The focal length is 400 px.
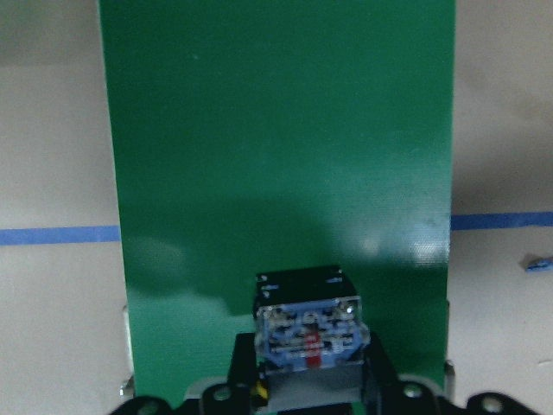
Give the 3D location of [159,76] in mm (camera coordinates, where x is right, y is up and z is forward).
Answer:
(-50, 54, 165)

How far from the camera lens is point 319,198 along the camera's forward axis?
0.176m

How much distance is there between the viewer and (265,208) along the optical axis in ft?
0.575

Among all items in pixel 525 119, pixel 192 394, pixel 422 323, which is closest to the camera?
pixel 192 394

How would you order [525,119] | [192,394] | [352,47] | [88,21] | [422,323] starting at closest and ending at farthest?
[192,394] < [352,47] < [422,323] < [88,21] < [525,119]

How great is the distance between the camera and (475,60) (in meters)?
0.246

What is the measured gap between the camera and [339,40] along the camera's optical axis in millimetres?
167

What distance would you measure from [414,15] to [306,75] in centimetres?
5.2

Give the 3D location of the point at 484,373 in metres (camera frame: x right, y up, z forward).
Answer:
(0.144, -0.117, 0.280)

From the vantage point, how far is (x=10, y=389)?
10.33 inches

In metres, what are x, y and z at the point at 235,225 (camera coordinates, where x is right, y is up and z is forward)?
(-0.020, -0.008, 0.176)

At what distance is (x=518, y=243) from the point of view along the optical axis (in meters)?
0.266

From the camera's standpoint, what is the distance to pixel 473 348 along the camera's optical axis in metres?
0.277

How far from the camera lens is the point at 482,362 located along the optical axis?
279mm

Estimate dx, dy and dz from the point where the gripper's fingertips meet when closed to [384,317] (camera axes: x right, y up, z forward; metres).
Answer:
(0.037, 0.007, 0.026)

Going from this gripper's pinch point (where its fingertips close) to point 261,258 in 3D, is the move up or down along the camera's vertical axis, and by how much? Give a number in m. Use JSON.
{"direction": "up", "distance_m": 0.035}

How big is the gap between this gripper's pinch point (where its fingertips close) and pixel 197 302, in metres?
0.055

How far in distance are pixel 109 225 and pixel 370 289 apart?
0.164m

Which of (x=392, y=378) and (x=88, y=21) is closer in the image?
(x=392, y=378)

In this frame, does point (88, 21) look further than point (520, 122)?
No

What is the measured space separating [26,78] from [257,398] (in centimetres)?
22.2

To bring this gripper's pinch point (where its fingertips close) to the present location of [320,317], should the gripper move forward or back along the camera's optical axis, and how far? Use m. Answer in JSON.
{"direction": "back", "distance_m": 0.019}

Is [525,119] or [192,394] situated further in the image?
[525,119]

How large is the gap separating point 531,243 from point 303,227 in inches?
7.18

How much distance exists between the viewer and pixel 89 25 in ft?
0.756

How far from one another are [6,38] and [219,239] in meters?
0.180
